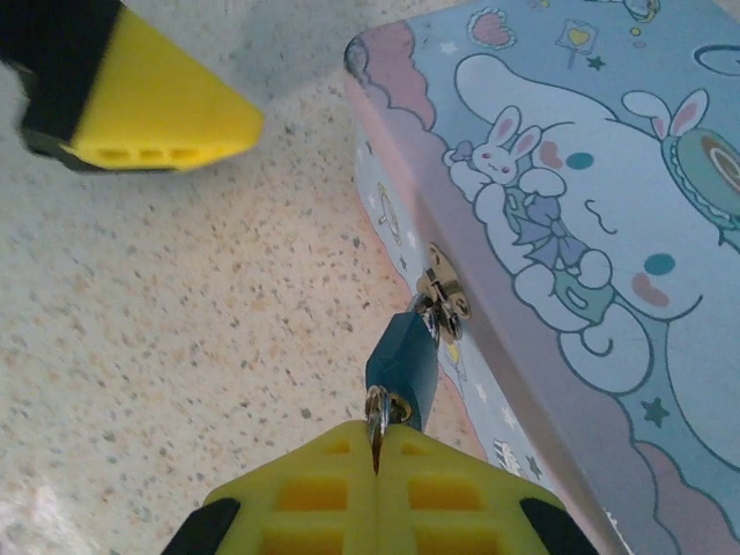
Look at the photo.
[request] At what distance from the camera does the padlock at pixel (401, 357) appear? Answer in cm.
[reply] 10.3 cm.
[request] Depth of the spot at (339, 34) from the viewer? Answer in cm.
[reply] 25.6 cm.
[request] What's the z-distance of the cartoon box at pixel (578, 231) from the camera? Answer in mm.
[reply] 114 mm.
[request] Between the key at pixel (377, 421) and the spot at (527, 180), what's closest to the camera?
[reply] The key at pixel (377, 421).
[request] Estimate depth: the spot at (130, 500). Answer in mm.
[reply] 153 mm.
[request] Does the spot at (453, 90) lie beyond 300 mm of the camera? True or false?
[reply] False.
